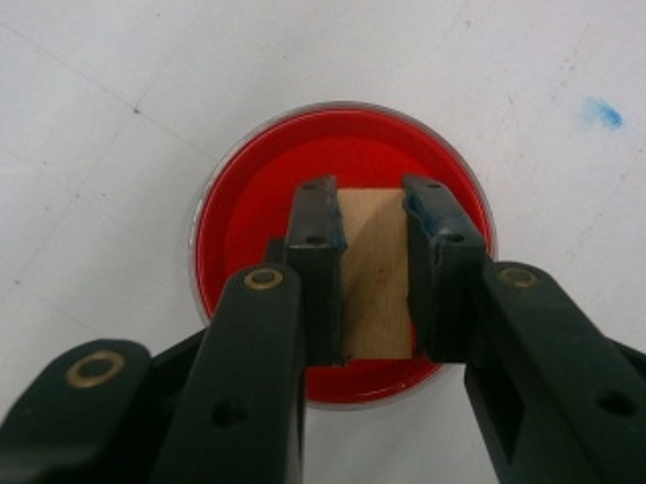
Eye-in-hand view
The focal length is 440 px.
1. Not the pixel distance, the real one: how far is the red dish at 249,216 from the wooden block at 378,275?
Approximately 4.1 centimeters.
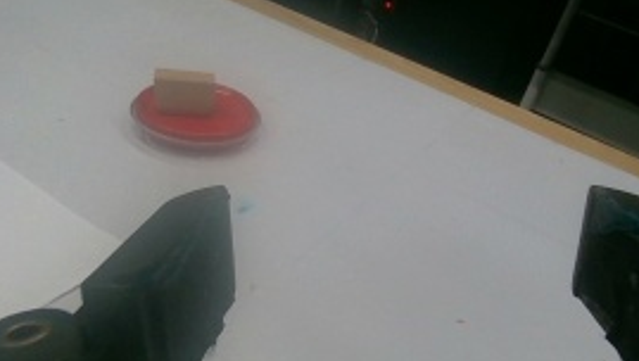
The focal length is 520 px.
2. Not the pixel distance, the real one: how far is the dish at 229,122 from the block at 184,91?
Approximately 3.2 centimeters.
